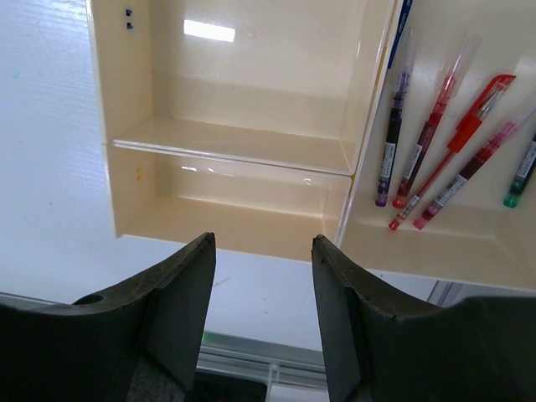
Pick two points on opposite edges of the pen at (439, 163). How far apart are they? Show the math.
True span ≈ 14.8 cm
Endpoints: (391, 229), (506, 74)
Apparent span = √((506 − 391)² + (229 − 74)²) = 193 px
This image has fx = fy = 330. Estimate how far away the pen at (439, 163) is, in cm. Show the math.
Distance = focal length × true span ÷ apparent span = 330 × 14.8 ÷ 193 = 25.3 cm
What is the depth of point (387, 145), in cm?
26.5
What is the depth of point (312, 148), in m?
0.248
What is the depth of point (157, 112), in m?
0.273
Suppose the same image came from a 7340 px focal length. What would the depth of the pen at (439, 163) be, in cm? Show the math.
Distance = focal length × true span ÷ apparent span = 7340 × 14.8 ÷ 193 = 562.9 cm
